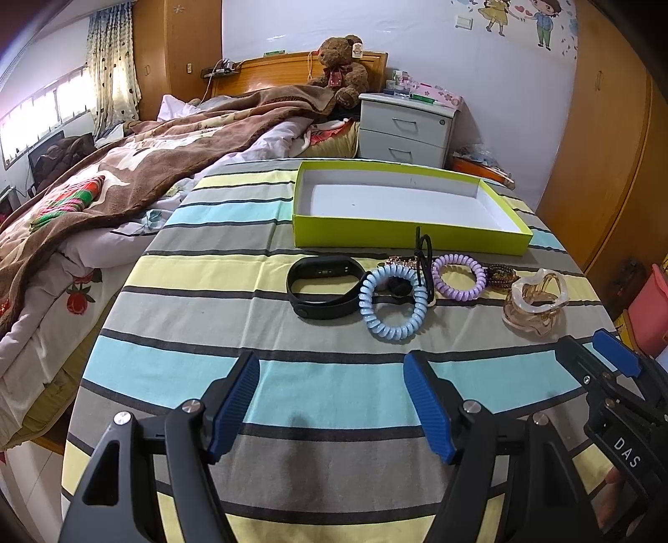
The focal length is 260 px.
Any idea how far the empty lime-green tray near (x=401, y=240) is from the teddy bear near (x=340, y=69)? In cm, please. ~119.9cm
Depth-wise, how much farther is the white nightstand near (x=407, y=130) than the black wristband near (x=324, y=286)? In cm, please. ~66.1cm
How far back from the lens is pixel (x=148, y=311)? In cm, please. ~17.8cm
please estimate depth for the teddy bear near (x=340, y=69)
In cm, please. ~89.9cm
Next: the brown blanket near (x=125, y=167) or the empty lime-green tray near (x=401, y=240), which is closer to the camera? the empty lime-green tray
